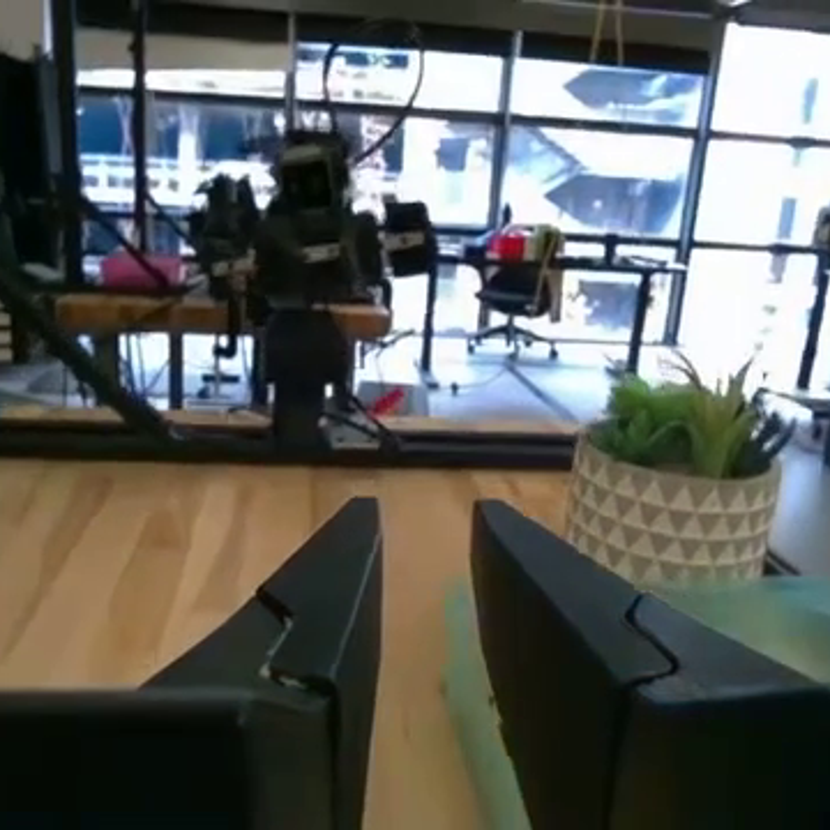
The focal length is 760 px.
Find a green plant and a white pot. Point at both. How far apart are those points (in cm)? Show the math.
Green plant: pixel (690, 427), depth ≈ 46.2 cm
White pot: pixel (676, 529), depth ≈ 45.2 cm
Gap in the image plane ≈ 6.2 cm
Depth gap = 46.2 − 45.2 = 1.0 cm
Total distance = √(gap in the image plane² + depth gap²) = √(6.2² + 1.0²) = 6.3 cm
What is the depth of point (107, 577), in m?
0.538
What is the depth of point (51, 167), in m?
2.484
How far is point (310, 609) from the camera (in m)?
0.071
